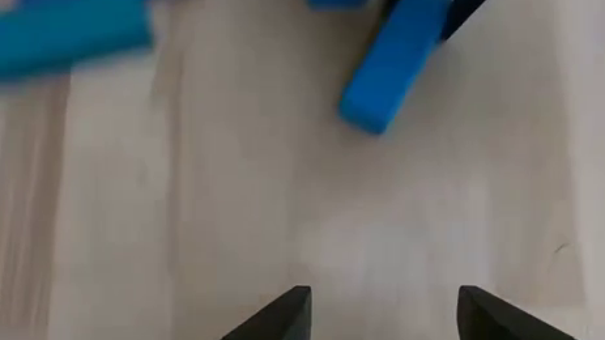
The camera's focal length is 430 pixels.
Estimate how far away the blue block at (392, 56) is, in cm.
19.4
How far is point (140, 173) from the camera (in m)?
0.182
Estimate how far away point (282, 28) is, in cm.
20.2
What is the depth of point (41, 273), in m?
0.171
